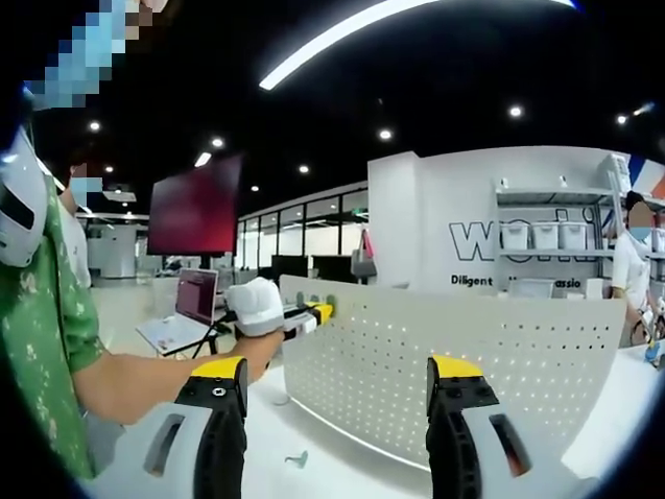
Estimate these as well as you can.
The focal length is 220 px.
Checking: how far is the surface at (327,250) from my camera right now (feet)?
14.6 ft.

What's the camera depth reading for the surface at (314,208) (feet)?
15.7 ft.

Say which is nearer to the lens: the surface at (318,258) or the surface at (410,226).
The surface at (410,226).

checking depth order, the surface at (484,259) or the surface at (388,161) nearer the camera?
The surface at (484,259).

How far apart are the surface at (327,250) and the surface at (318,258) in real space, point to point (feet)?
1.0 ft.

